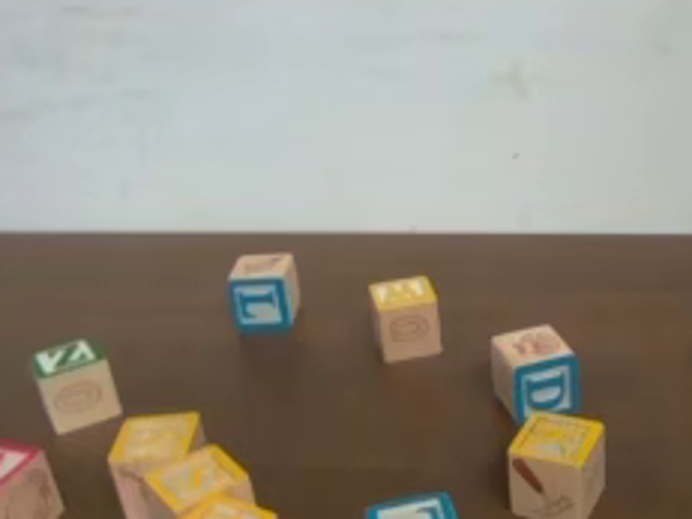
In terms of distance from the camera, does point (x=4, y=241) exceed point (x=67, y=451)?
yes
Could you check which is nearer to the camera, point (x=166, y=352) or point (x=184, y=16)?
point (x=166, y=352)
What is the distance between the camera and point (x=166, y=160)? (in mm)
687mm
Please report the distance between the lens and point (x=40, y=304). (in mm)
621mm
How much distance separates the camera from point (x=52, y=340)? (in mm)
571mm
